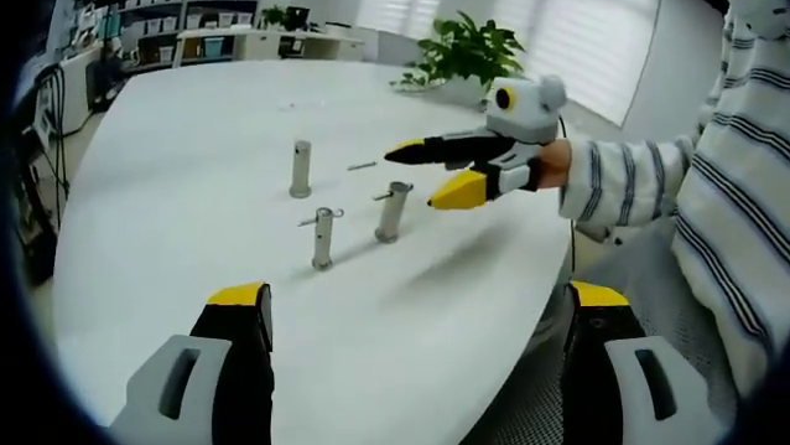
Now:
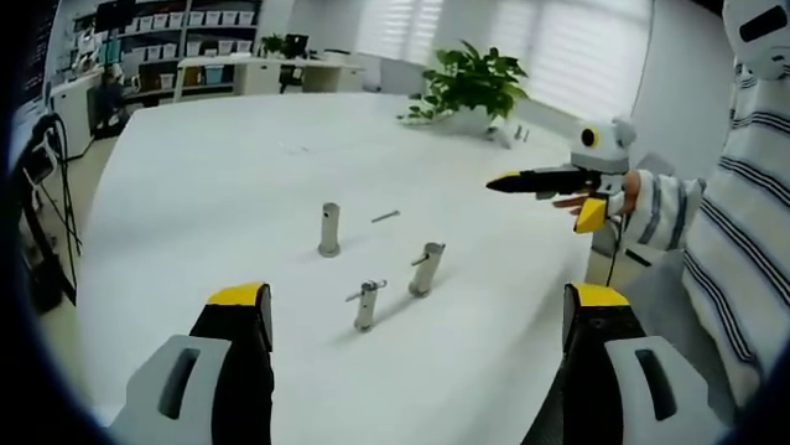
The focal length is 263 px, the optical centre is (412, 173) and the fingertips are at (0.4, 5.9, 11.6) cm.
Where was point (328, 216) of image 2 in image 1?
[299, 152]
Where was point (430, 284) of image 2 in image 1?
[396, 230]
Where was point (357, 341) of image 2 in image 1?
[314, 279]
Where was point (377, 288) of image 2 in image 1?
[332, 216]
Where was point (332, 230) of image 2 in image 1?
[303, 168]
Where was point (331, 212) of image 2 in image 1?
[302, 148]
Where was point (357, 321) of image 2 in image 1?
[314, 259]
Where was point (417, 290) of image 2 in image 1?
[383, 235]
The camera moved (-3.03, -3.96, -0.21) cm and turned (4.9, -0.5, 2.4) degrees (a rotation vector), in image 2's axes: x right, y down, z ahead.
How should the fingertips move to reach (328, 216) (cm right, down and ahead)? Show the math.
Same point in image 1: (299, 152)
Lens distortion: too large to triangulate
Estimated depth ≈ 26.7 cm
Right of the camera ≈ -8.9 cm
Down from the camera ≈ 4.6 cm
From the fingertips = (right, down, depth) − fingertips = (-8.9, 4.6, 26.7) − (0.4, 5.9, 11.6) = (-9.3, -1.3, 15.1) cm
Between the fingers? no
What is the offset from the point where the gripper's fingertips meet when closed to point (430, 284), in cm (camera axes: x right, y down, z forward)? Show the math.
Same point in image 1: (396, 230)
Lens distortion: too large to triangulate
Estimated depth ≈ 26.5 cm
Right of the camera ≈ 1.9 cm
Down from the camera ≈ 12.0 cm
From the fingertips = (right, down, depth) − fingertips = (1.9, 12.0, 26.5) − (0.4, 5.9, 11.6) = (1.5, 6.1, 14.9) cm
Between the fingers? no
